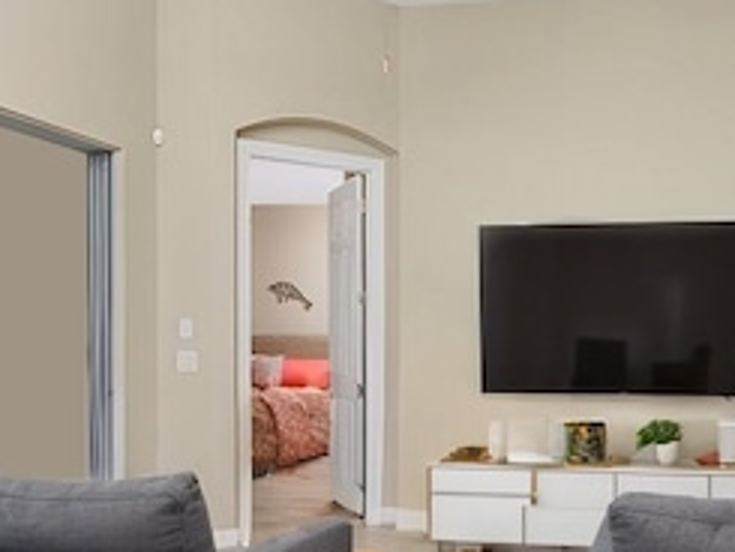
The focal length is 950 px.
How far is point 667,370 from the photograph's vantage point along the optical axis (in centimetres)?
505

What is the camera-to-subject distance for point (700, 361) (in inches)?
196

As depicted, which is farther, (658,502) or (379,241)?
(379,241)

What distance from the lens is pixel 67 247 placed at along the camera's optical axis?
4.95 metres

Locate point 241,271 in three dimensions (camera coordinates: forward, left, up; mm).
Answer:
(5443, 649, 16)

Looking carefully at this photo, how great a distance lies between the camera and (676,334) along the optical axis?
16.5 ft

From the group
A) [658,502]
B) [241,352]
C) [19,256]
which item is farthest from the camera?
[241,352]

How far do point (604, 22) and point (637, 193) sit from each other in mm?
1011

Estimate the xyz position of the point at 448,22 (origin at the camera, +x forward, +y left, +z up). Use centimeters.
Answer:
(574, -51, 150)

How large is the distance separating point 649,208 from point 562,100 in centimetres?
82

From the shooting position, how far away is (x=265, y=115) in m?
5.47

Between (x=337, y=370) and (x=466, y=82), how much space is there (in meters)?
2.03

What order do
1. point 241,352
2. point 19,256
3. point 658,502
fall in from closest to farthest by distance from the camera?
point 658,502 → point 19,256 → point 241,352

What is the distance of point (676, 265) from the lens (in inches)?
199

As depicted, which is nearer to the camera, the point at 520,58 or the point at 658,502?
the point at 658,502

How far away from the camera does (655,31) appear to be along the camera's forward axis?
5.26 meters

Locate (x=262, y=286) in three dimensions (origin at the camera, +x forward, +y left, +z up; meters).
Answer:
(10.72, 1.06, -0.13)

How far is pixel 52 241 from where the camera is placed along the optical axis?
4.83 meters

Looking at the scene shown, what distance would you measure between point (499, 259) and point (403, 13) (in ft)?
5.28

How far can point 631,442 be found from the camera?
5.17 meters

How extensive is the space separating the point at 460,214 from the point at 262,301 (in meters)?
5.32

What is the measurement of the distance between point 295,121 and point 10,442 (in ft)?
7.38
